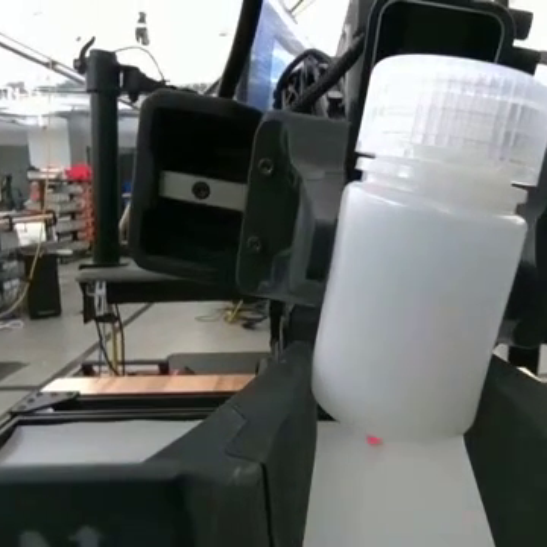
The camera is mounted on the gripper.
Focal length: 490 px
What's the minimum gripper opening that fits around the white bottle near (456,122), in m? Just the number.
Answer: 0.029
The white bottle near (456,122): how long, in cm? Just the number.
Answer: 5.8
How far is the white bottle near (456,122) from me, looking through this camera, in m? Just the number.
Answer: 0.070
